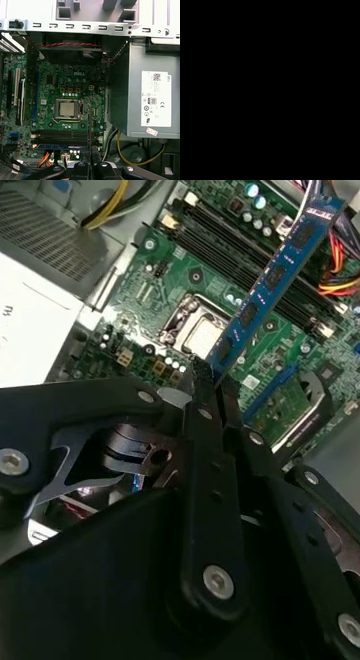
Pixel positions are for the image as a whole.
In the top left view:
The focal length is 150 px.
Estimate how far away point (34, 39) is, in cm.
22.2
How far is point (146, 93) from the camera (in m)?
0.21
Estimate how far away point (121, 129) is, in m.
0.24
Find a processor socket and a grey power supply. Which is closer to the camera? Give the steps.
Processor socket: at (69, 108), depth: about 34.3 cm
Grey power supply: at (147, 97), depth: about 20.9 cm
Depths: 20.9 < 34.3
Closer to the camera: grey power supply
